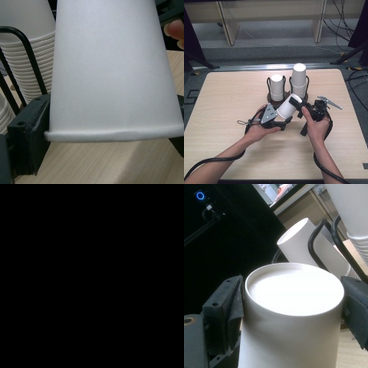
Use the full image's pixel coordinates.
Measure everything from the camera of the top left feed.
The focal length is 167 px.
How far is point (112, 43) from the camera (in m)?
0.069
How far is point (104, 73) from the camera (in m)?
0.068
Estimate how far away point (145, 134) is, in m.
0.063
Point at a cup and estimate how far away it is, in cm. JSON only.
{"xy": [113, 76], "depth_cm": 6.8}
